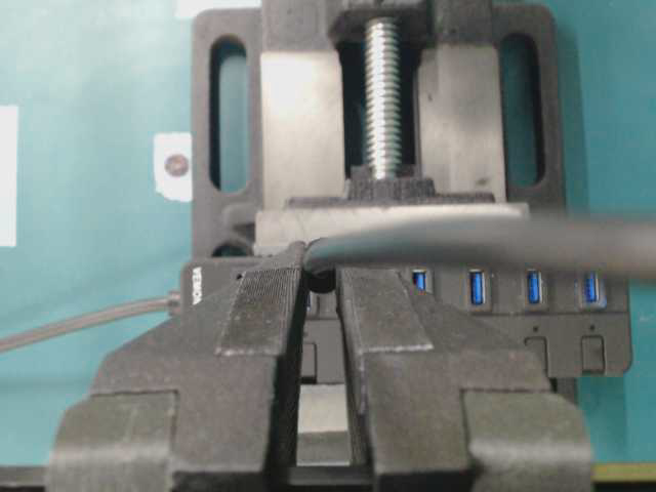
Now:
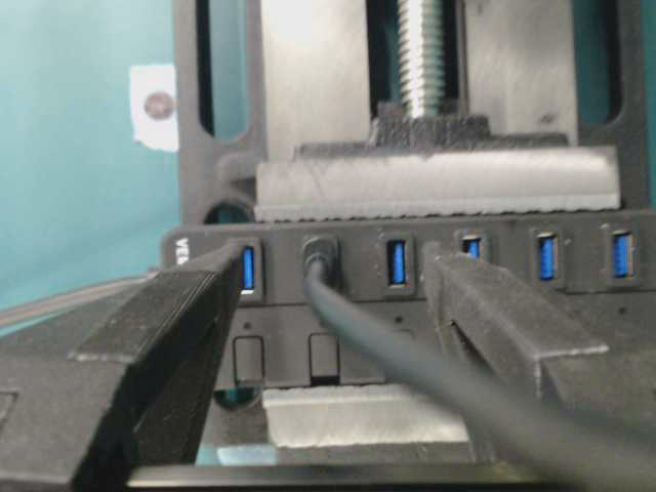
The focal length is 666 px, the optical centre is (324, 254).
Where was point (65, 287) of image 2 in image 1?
[94, 310]
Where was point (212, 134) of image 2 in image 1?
[219, 189]
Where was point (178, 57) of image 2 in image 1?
[194, 128]
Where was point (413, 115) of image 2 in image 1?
[377, 177]
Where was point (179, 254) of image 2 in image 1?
[194, 279]
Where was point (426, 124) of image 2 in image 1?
[386, 184]
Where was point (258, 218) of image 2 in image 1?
[256, 254]
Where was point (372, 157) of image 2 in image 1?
[344, 208]
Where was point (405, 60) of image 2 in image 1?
[371, 135]
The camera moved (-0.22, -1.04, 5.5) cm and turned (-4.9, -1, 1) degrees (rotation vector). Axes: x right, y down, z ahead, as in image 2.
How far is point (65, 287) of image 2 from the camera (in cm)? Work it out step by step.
Match in image 1: (94, 310)
Lens distortion: small
With the camera's turn undone = (94, 310) rotated by (4.9, 1, -1) degrees = (108, 257)
Disparity in x = 108 - 65 = 43 px
Pixels from centre = 108 - 324 = -216 px
Depth = (focal length × move right - pixels from centre × move ahead) / disparity = (666 × (-0.22) - (-216) × 5.5) / 43 = (-146.52 - (-1188)) / 43 = 1041.48 / 43 = 24.2 cm
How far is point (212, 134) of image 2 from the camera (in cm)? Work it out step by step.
Match in image 1: (219, 189)
Lens distortion: small
With the camera's turn undone = (219, 189) rotated by (4.9, 1, -1) degrees = (228, 133)
Disparity in x = 228 - 212 = 16 px
Pixels from centre = 228 - 324 = -96 px
Depth = (focal length × move right - pixels from centre × move ahead) / disparity = (666 × (-0.22) - (-96) × 5.5) / 16 = (-146.52 - (-528)) / 16 = 381.48 / 16 = 23.8 cm
